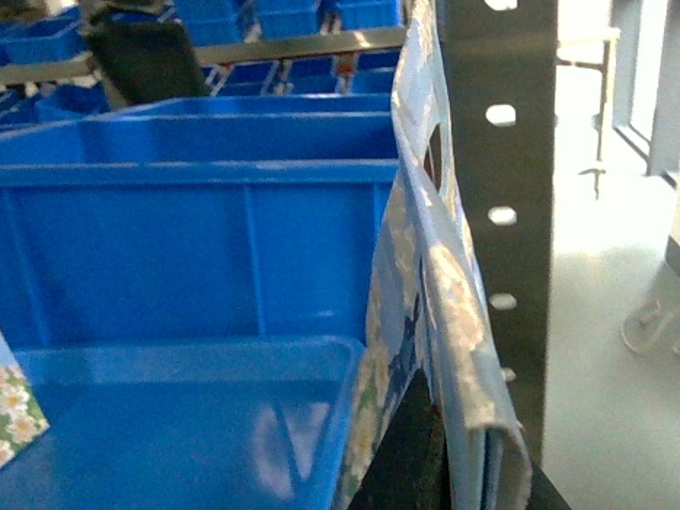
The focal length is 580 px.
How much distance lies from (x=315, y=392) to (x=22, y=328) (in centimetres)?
26.5

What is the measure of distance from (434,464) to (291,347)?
0.411m

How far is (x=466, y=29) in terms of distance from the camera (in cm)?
24.8

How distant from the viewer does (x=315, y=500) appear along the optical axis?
1.056ft

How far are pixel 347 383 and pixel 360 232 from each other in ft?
0.398

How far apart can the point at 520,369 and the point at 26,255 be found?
401mm

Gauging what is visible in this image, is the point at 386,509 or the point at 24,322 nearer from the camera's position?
the point at 386,509

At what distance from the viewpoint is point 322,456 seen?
14.07 inches

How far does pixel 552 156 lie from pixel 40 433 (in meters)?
0.410

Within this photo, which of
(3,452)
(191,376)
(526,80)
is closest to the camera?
(526,80)

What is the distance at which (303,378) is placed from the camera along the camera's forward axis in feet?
1.559

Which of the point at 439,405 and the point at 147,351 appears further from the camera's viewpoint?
the point at 147,351

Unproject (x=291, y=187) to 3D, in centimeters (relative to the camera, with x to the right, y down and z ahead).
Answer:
(-3.6, -5.2, 45.0)

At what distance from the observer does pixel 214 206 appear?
1.516 feet

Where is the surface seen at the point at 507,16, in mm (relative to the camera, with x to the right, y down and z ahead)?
(72, -103, 244)

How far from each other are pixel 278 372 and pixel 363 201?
15.5 cm

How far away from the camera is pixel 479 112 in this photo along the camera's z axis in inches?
10.28

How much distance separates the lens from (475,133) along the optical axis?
0.869 ft

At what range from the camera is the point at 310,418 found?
430mm

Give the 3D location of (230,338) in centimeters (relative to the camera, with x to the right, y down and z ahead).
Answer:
(-9.1, 7.0, 49.5)

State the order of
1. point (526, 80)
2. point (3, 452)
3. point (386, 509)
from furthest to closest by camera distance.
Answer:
point (3, 452)
point (526, 80)
point (386, 509)

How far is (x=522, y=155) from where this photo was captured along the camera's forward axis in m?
0.266

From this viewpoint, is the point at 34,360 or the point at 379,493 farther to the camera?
the point at 34,360
